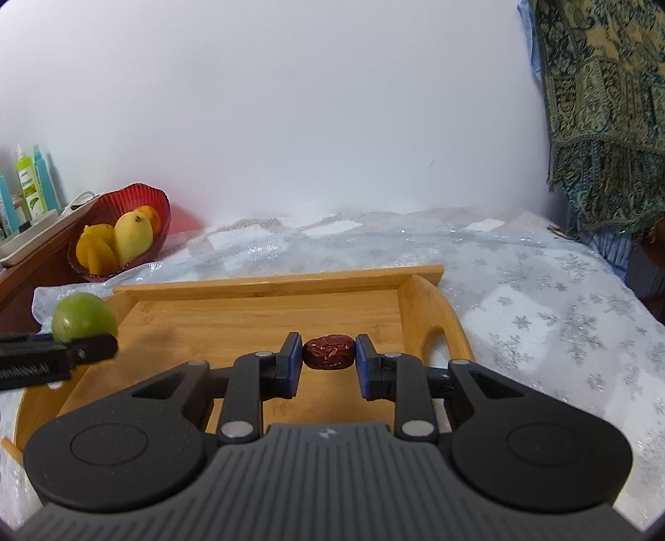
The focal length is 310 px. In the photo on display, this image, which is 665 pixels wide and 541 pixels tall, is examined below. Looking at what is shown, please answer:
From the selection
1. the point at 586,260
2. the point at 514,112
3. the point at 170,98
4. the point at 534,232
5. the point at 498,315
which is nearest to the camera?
the point at 498,315

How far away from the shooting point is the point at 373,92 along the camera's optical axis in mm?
454

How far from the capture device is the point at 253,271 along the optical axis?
14.55 inches

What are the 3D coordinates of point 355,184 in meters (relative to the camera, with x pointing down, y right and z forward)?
(-0.146, 0.047, 0.542)

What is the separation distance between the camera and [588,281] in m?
0.26

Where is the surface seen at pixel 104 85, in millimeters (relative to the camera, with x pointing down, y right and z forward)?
(-391, -489, 448)

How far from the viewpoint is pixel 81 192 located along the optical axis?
1.736 ft

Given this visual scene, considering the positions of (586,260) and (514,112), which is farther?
(514,112)

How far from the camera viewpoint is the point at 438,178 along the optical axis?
519mm

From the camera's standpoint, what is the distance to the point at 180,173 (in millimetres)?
555

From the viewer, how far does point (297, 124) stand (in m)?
0.49

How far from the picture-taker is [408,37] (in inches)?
15.59

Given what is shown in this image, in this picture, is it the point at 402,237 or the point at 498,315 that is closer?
the point at 498,315

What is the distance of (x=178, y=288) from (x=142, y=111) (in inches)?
17.32

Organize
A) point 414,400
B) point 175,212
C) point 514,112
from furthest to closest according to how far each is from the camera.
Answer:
point 175,212, point 514,112, point 414,400

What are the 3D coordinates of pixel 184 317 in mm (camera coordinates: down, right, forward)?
(52, -146, 283)

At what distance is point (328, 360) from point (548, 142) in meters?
0.59

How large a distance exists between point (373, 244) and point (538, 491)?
0.36 metres

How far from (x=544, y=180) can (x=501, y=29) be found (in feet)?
0.99

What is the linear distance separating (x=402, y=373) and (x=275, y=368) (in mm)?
42

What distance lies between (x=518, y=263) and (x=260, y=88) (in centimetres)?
47.9

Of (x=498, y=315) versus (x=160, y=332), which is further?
(x=160, y=332)

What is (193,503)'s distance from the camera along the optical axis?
3.4 centimetres
